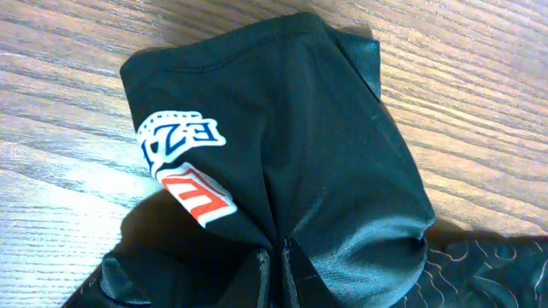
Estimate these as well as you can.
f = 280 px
The real-world distance between the spot at pixel (503, 88) and the spot at pixel (177, 282) is approximately 0.261 meters.
Seen from the camera, the spot at pixel (503, 88) lies at a depth of 0.205 meters.
The spot at pixel (468, 74) is at a depth of 0.194 meters.
Measured in 3D, the distance from the spot at pixel (68, 124) to the spot at pixel (468, 74) is 0.249 meters.
From where the picture was taken, the spot at pixel (177, 282) is about 0.157 meters away.
The spot at pixel (68, 124) appears at a camera distance of 0.137 meters.
The estimated depth of the spot at pixel (298, 86) from the camera is 0.155 meters.
